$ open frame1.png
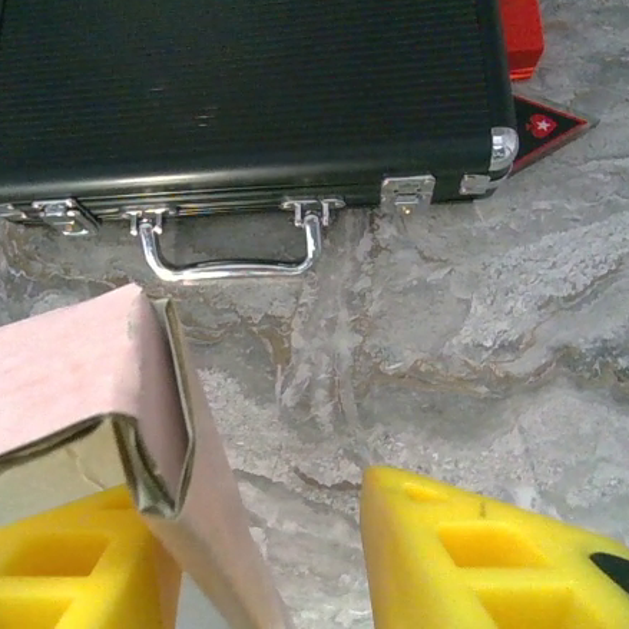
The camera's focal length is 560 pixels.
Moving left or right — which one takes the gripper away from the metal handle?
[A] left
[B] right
[B]
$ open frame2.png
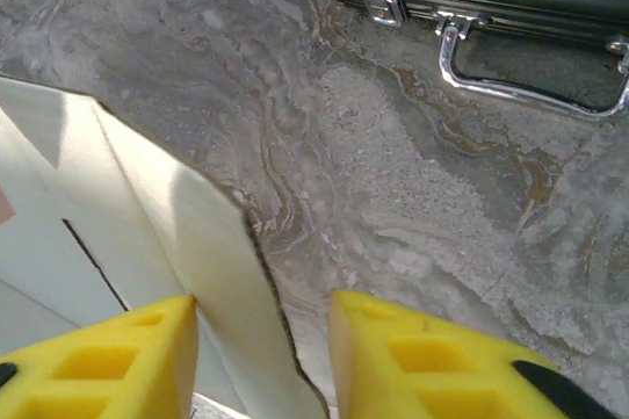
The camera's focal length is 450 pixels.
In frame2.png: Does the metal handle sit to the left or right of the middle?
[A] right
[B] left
[A]
